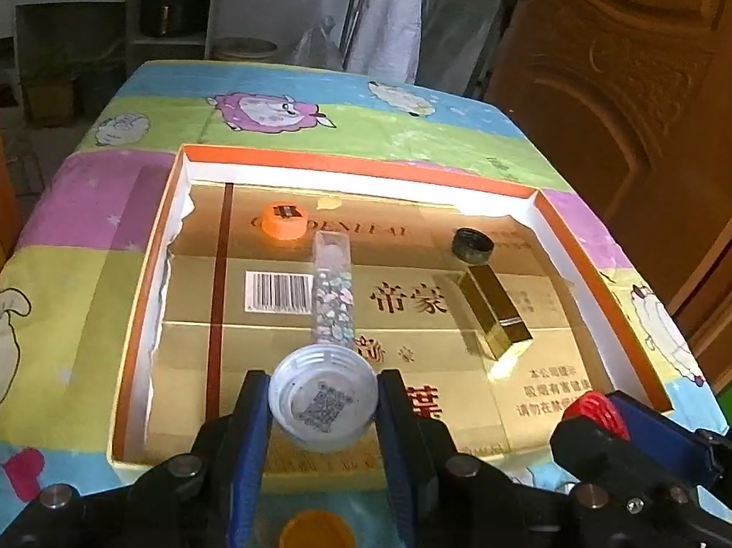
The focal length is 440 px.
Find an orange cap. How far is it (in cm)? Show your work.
Location: (281, 220)
Edges: (266, 207), (302, 238)
Size in pixels = sqrt((302 - 266)^2 + (238 - 207)^2) = 48 px
Real size ≈ 3.1 cm
Distance from the camera = focal length * real size / size in pixels = 440 * 3.1 / 48 = 28.4 cm
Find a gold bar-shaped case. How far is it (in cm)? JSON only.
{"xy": [497, 321], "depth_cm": 23.9}
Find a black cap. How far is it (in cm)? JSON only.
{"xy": [474, 245], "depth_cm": 29.6}
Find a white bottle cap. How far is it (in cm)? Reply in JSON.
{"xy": [322, 399], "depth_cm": 11.6}
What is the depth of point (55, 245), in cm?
23.9
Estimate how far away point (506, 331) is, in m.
0.23
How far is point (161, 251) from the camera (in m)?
0.24
